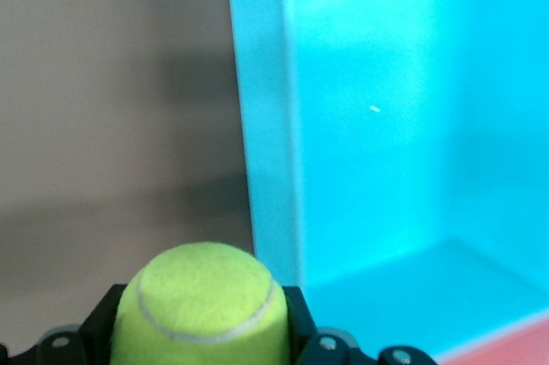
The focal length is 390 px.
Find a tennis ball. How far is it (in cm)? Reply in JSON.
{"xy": [201, 326], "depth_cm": 11.7}
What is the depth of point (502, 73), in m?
0.319
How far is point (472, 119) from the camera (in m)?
0.333
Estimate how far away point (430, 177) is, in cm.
33.6
